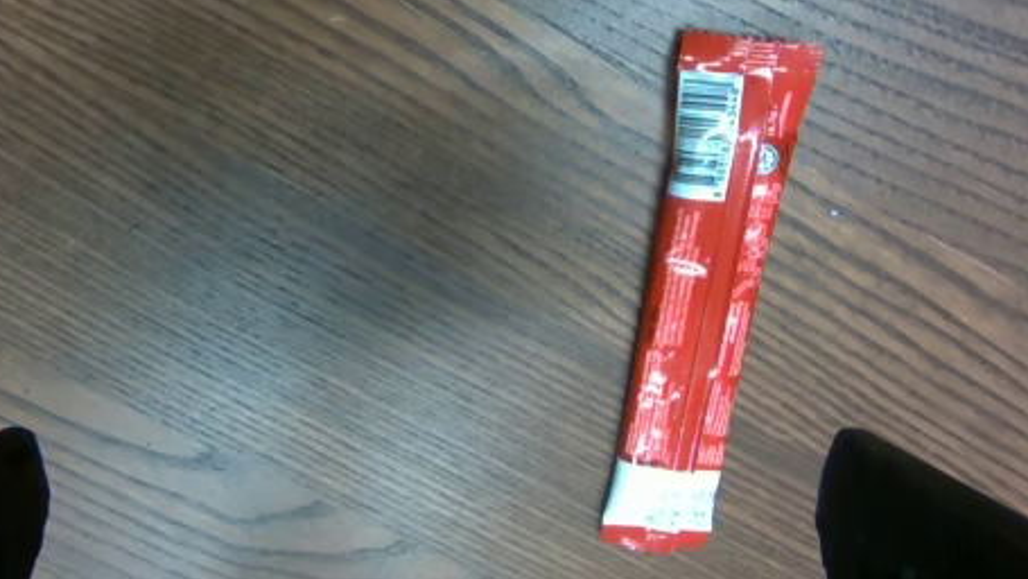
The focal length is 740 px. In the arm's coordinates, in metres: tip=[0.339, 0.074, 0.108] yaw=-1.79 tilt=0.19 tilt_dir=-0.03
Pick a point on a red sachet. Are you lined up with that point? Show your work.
Red sachet: pixel (746, 75)
Where the gripper would land: (434, 218)
Offset right in the picture ≈ 0.080 m
Offset up in the picture ≈ 0.041 m
Picture right, in the arm's axes = (cos(yaw), sin(yaw)) = (cos(-1.79), sin(-1.79)) = (-0.217, -0.976)
Picture up, in the arm's axes = (-sin(yaw), cos(yaw)) = (0.976, -0.217)
Move = offset right × picture right + offset up × picture up = 0.080 × (-0.217, -0.976) + 0.041 × (0.976, -0.217) = (0.023, -0.087) m
New position = tip + move = (0.339, 0.074) + (0.023, -0.087) = (0.362, -0.013) m
Length of the move = √(0.023² + (-0.087)²) = 0.090 m
Lined up (within 0.02 m)? 0.090 ≥ 0.02, so no
